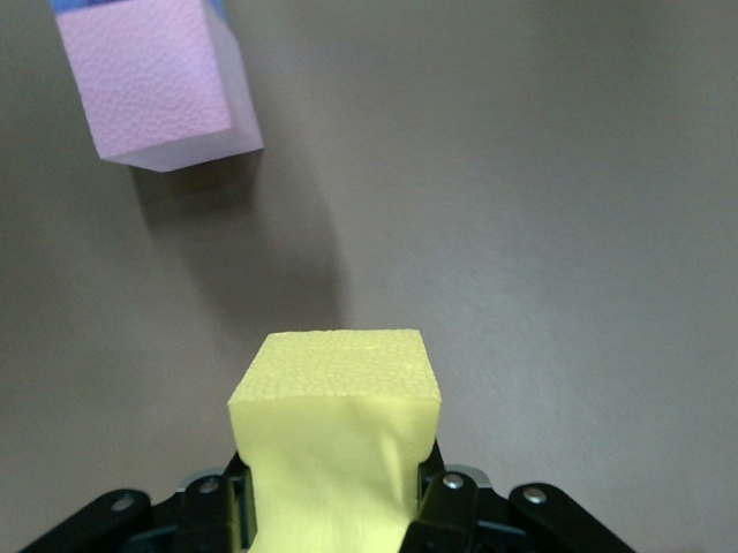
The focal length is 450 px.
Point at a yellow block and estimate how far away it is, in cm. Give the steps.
Position in the image: (334, 409)
Endpoints: (235, 441), (432, 441)
Span in pixels = 432 - 235 = 197 px
Physical span ≈ 5.5 cm
Distance from the camera = focal length × physical span / span in pixels = 450 × 5.5 / 197 = 12.6 cm
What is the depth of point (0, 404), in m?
0.26
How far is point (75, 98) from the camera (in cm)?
24.2
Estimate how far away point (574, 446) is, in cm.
27.8
